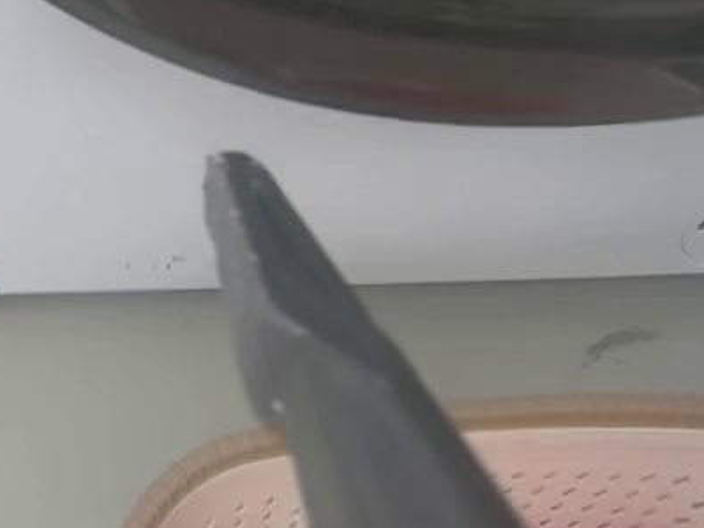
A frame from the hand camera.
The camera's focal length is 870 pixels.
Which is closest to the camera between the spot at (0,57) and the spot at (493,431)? the spot at (0,57)
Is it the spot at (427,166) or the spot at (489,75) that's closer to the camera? the spot at (489,75)
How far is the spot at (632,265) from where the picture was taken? 0.560 metres
